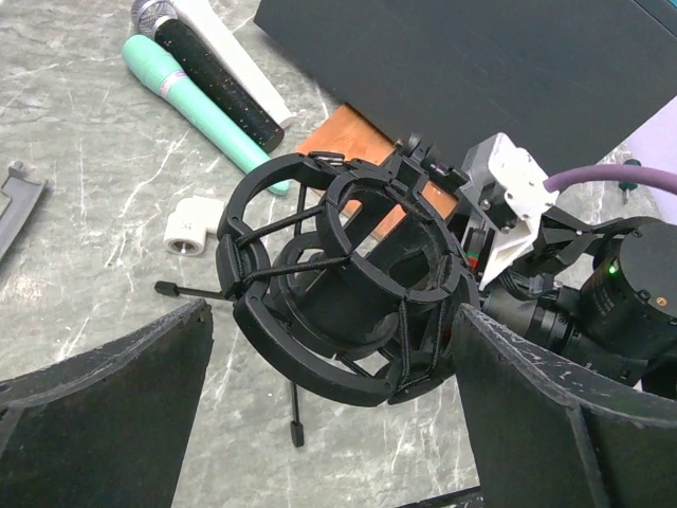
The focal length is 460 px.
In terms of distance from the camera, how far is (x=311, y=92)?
62.0 cm

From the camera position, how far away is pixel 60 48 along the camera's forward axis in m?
0.512

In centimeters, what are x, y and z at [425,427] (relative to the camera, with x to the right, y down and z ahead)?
(9.1, 18.0, 46.9)

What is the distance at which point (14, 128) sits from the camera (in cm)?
45.3

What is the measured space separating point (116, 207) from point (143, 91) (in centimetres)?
15.7

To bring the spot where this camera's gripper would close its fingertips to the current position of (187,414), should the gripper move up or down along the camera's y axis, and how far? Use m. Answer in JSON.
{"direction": "down", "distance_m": 0.026}

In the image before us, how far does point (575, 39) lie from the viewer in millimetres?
452

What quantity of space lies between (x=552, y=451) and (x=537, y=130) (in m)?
0.505

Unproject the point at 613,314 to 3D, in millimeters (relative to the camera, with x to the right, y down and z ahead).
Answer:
(149, 33, 241)

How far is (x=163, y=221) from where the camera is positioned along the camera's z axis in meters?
0.466

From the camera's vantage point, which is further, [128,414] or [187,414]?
[187,414]

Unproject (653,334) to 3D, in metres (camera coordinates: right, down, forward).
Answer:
(0.165, 0.042, 0.232)

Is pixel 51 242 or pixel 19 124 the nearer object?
pixel 51 242

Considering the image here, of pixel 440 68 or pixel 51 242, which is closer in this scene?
pixel 51 242

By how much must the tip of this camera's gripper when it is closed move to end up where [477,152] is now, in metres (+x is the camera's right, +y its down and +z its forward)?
(0.083, -0.077, 0.113)

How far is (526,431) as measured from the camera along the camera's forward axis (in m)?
0.086

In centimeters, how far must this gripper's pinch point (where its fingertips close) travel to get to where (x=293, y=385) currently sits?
30.8

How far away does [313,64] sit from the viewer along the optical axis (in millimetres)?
594

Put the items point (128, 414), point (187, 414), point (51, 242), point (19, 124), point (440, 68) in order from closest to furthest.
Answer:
1. point (128, 414)
2. point (187, 414)
3. point (51, 242)
4. point (19, 124)
5. point (440, 68)

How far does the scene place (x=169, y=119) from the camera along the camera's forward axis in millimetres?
521

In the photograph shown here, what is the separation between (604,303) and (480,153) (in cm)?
10.6

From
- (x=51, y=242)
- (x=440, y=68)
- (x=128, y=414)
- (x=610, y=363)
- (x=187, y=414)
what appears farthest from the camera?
(x=440, y=68)

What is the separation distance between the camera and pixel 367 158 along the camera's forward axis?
0.585 meters

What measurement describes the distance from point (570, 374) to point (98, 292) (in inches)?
16.44

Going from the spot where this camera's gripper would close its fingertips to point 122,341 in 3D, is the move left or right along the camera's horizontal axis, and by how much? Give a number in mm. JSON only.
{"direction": "left", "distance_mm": 48}

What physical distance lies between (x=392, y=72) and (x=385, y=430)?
40.9 cm

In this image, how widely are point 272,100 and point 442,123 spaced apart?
20.8 cm
